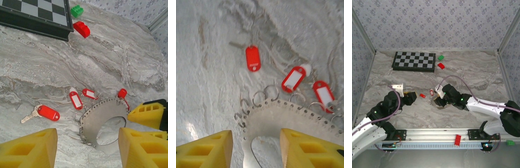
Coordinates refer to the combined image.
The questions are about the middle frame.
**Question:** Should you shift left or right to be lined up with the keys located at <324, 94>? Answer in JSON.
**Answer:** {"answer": "right"}

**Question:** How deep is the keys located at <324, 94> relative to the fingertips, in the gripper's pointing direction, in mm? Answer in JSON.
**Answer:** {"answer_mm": 99}

